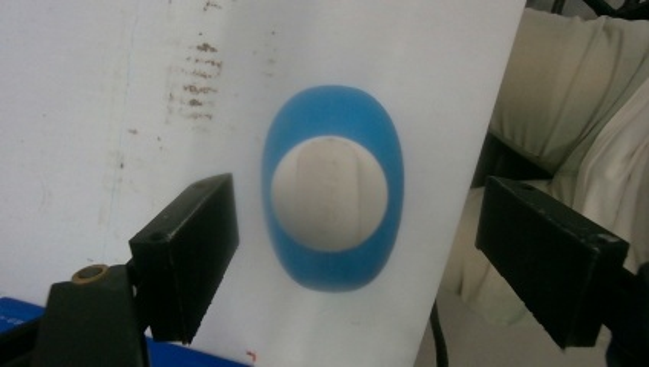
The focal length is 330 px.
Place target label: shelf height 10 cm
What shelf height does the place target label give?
10 cm

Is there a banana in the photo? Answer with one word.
No

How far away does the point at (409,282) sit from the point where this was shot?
about 28.9 cm

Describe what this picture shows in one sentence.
Two black gripper jaws are positioned on either side of a rounded blue object with a pale circular center, resting on a smudged white surface.

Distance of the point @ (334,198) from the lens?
about 8.6 cm

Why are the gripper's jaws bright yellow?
The gripper's jaws are black, not bright yellow.

